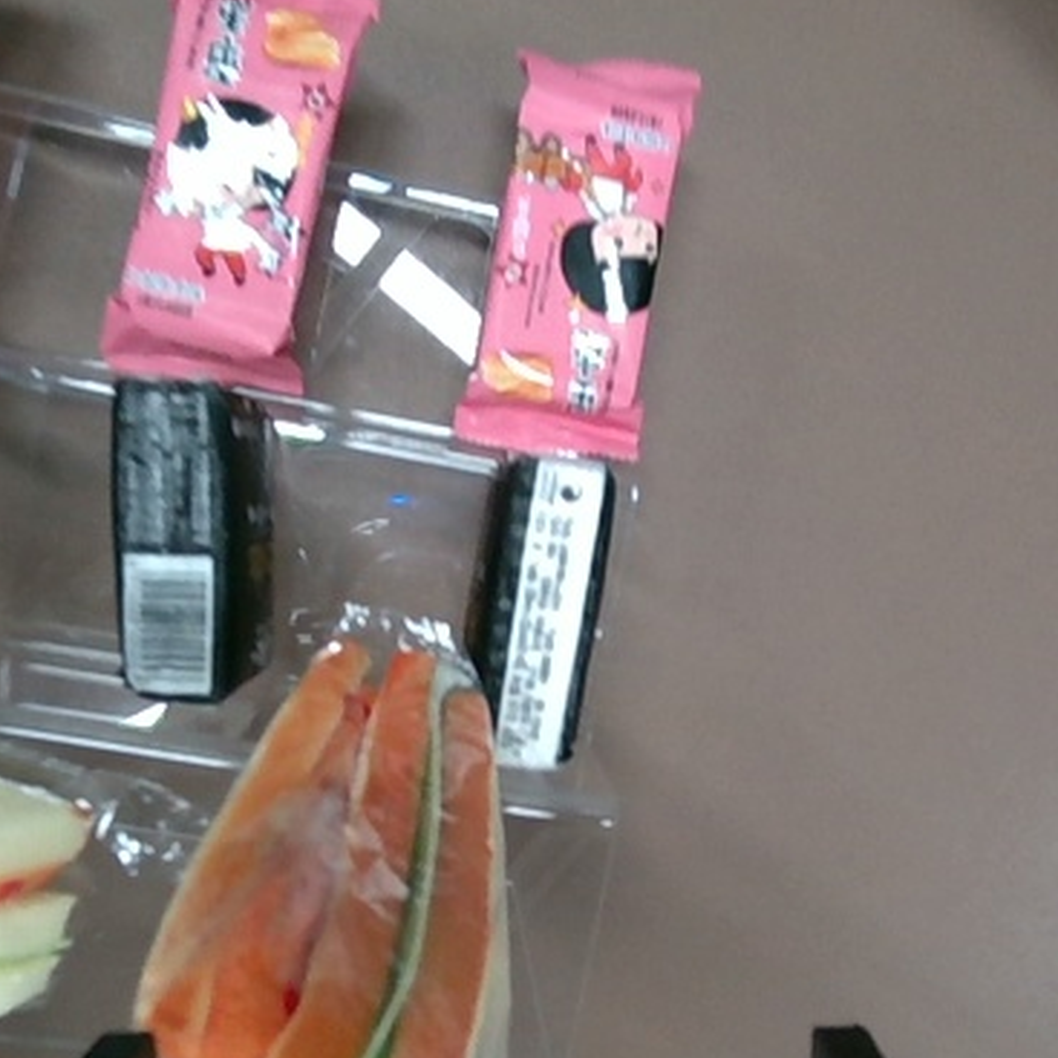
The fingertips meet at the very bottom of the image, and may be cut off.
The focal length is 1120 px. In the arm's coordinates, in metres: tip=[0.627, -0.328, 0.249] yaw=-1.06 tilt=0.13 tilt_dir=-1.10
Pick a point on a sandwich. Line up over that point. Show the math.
Sandwich: pixel (353, 944)
Going straight down, the gripper lands at: (490, 992)
Offset right in the image ≈ -0.021 m
Offset up in the image ≈ 0.007 m
Image right, in the arm's axes = (cos(yaw), sin(yaw)) = (cos(-1.06), sin(-1.06)) = (0.489, -0.872)
Image up, in the arm's axes = (-sin(yaw), cos(yaw)) = (0.872, 0.489)
Move = offset right × image right + offset up × image up = -0.021 × (0.489, -0.872) + 0.007 × (0.872, 0.489) = (-0.004, 0.022) m
New position = tip + move = (0.627, -0.328) + (-0.004, 0.022) = (0.623, -0.306) m
Distance to move = √((-0.004)² + 0.022²) = 0.022 m
Lined up before the move (within 0.02 m)? 0.022 ≥ 0.02, so no
